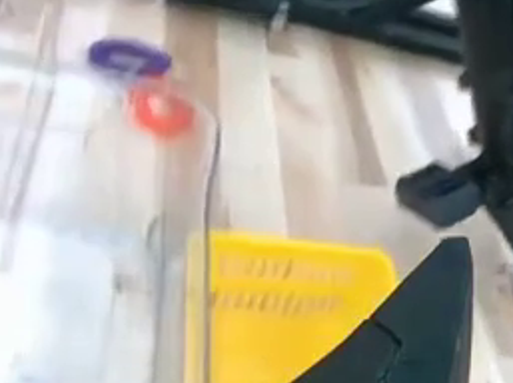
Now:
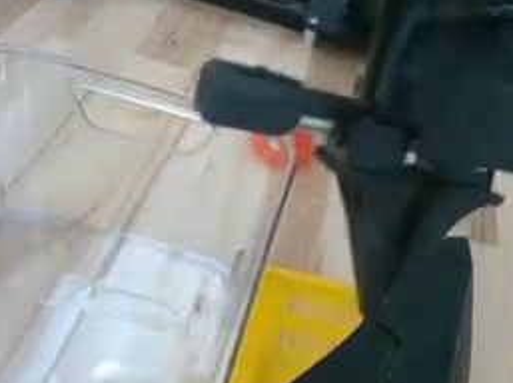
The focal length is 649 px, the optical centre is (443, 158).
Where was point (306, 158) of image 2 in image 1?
[188, 121]
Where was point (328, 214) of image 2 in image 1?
[224, 174]
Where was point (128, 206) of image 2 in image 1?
[12, 190]
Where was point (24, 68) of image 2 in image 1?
out of view
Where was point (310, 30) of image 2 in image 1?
out of view
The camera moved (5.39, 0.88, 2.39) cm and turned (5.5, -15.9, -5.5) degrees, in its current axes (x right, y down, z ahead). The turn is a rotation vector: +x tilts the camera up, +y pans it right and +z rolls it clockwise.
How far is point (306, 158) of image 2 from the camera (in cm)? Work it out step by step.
Match in image 1: (188, 121)
Lens distortion: small
With the camera's turn undone = (188, 121) rotated by (-5.5, 15.9, 5.5) degrees = (382, 170)
Parallax in x = 382 - 306 = 76 px
Pixels from centre = 382 - 443 = -61 px
Depth = (focal length * move right - pixels from centre * move ahead) / parallax = (649 * 5.39 - (-61) * 2.39) / 76 = (3498.11 - (-145.79)) / 76 = 3643.9 / 76 = 47.9 cm
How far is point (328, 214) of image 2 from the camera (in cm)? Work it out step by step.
Match in image 1: (224, 174)
Lens distortion: small
With the camera's turn undone = (224, 174) rotated by (-5.5, 15.9, 5.5) degrees = (408, 223)
Parallax in x = 408 - 328 = 80 px
Pixels from centre = 408 - 443 = -35 px
Depth = (focal length * move right - pixels from centre * move ahead) / parallax = (649 * 5.39 - (-35) * 2.39) / 80 = (3498.11 - (-83.65)) / 80 = 3581.76 / 80 = 44.8 cm
